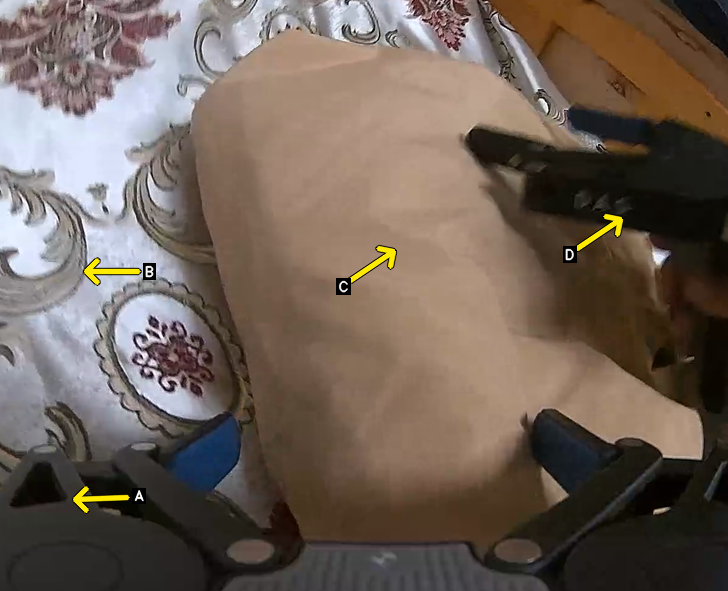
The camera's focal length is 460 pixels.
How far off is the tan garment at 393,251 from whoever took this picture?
15.4 cm
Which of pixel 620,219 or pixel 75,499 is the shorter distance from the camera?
Pixel 75,499
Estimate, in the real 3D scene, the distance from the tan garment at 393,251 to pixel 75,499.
12.1 cm
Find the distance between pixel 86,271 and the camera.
18.0 cm
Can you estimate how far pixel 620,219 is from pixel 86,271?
22.7 cm
